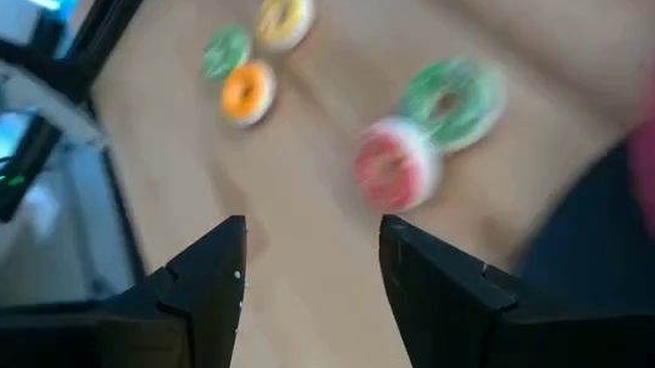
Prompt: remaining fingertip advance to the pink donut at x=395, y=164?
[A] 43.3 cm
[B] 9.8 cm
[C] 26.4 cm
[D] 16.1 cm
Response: B

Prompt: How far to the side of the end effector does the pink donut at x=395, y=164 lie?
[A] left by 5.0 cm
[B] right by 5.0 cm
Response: B

